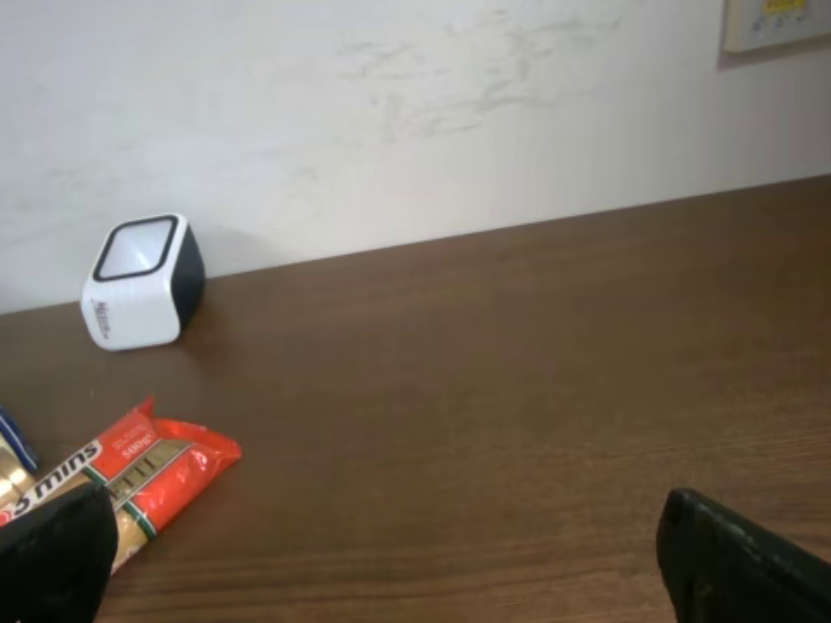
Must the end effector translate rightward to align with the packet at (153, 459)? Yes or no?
no
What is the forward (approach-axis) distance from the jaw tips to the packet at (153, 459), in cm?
about 19.1 cm
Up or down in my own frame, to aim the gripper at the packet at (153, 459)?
down
